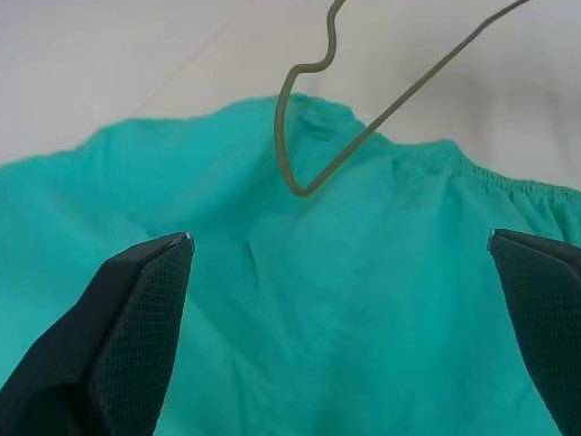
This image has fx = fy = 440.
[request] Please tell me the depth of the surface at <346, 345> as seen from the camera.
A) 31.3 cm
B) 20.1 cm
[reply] B) 20.1 cm
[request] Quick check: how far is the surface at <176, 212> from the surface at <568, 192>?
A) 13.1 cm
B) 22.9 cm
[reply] B) 22.9 cm
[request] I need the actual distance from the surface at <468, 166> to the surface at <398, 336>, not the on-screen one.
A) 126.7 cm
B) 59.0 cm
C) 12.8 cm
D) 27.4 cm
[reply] C) 12.8 cm
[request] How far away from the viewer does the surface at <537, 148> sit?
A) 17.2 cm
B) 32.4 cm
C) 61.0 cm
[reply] B) 32.4 cm
